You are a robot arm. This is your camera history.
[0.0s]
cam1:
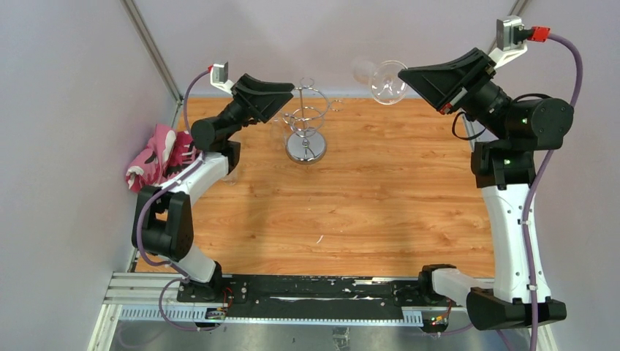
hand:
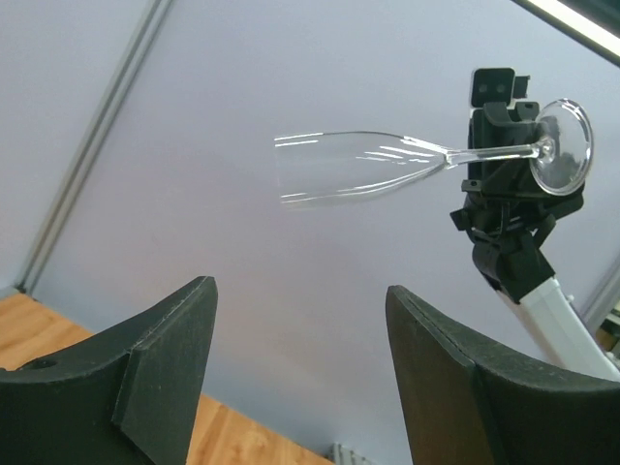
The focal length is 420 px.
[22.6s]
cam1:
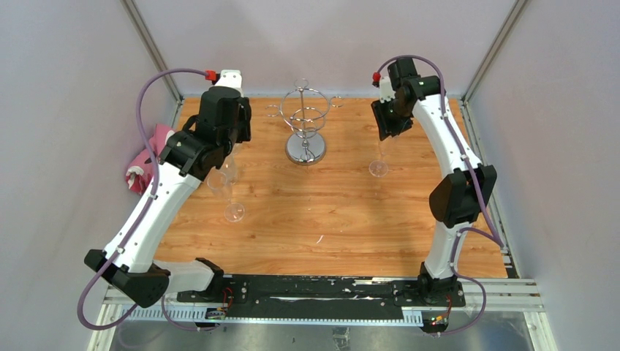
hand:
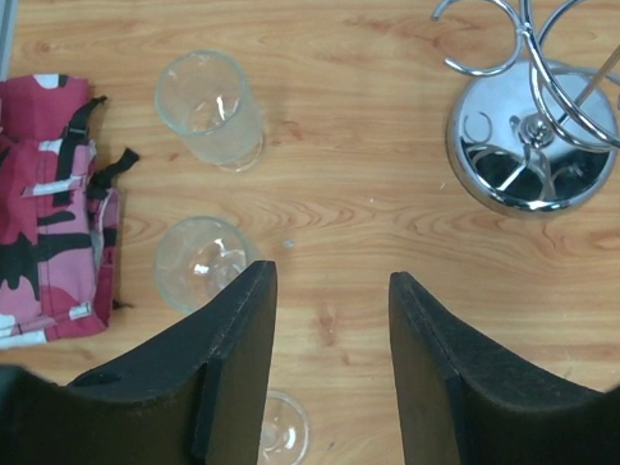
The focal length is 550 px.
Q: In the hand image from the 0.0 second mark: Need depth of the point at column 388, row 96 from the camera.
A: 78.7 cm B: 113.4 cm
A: A
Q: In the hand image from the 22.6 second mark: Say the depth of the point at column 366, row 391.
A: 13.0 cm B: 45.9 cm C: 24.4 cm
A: B
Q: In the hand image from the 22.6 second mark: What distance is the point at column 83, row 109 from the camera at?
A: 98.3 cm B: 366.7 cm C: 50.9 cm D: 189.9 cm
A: C
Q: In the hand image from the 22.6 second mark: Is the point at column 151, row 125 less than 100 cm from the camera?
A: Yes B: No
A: A
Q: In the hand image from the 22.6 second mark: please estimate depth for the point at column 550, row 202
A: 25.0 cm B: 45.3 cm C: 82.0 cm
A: B
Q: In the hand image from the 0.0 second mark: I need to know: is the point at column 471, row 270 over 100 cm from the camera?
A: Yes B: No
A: B
